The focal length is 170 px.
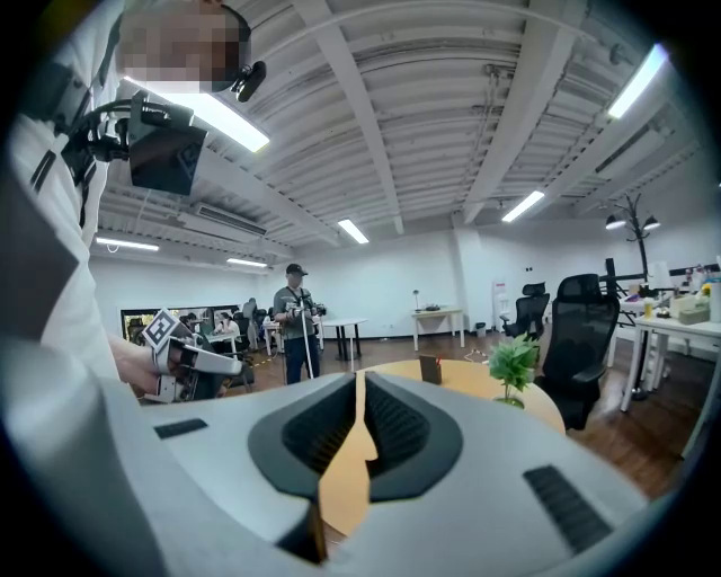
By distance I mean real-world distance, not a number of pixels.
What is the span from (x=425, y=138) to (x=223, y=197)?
10.167 ft

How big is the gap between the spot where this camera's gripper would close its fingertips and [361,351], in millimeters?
3794

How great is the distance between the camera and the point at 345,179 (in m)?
2.38

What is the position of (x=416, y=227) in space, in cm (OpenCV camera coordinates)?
(146.1, -153.3, 410.1)

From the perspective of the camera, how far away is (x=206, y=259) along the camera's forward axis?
3.60 metres

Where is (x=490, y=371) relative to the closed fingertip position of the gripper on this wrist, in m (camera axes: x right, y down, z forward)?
(0.386, 0.191, 0.282)

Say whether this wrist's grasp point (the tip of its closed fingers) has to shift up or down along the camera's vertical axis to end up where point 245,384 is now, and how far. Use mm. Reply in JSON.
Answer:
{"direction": "down", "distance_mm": 993}

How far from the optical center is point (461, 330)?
2905 mm

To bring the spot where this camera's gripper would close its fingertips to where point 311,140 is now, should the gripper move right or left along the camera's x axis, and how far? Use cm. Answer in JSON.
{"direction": "left", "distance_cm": 53.8}

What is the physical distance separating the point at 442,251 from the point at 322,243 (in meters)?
3.31

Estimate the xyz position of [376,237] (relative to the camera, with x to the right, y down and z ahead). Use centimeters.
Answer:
(46.9, -132.4, 441.2)

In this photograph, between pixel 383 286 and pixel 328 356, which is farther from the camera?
pixel 383 286

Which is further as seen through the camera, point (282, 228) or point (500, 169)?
point (282, 228)

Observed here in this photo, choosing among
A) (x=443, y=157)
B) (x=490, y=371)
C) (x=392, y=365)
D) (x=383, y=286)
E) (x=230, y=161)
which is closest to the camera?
(x=490, y=371)

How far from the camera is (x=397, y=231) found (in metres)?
4.25

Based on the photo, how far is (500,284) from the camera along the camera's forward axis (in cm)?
328.0

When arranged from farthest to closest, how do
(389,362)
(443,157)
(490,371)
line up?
(389,362), (443,157), (490,371)

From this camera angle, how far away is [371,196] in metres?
2.92

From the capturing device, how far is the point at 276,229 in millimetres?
3743

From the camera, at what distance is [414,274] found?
13.512 feet

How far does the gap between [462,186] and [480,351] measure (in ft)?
9.96

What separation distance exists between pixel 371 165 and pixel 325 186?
0.82m

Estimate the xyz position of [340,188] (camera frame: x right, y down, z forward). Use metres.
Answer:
(-0.307, -1.636, 2.594)

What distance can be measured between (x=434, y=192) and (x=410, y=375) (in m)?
3.29

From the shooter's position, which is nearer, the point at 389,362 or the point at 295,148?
the point at 295,148

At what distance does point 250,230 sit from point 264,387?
2744 mm

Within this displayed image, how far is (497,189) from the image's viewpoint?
2.63 meters
